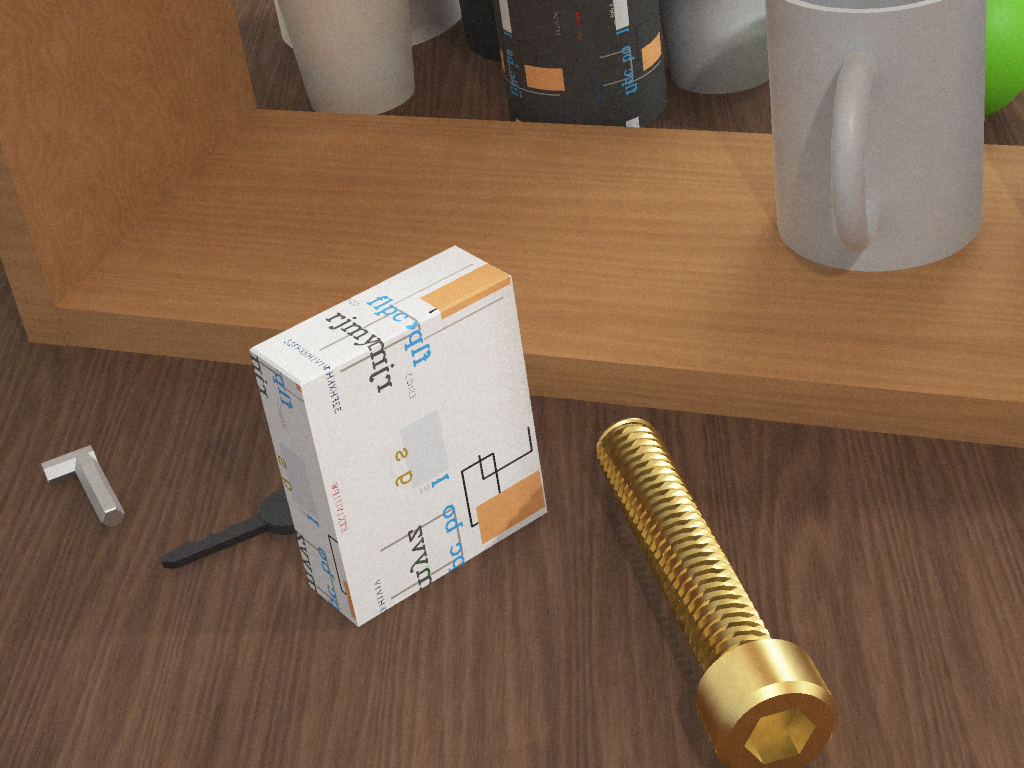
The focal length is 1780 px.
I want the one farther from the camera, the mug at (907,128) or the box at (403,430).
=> The mug.
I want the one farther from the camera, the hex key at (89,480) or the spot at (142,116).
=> The spot at (142,116).
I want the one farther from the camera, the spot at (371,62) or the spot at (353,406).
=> The spot at (371,62).
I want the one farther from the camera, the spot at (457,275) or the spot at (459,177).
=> The spot at (459,177).
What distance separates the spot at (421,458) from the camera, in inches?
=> Approx. 19.3 inches.
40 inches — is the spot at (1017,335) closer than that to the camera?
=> Yes.
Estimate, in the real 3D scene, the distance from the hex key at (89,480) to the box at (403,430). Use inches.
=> Approx. 5.3 inches.
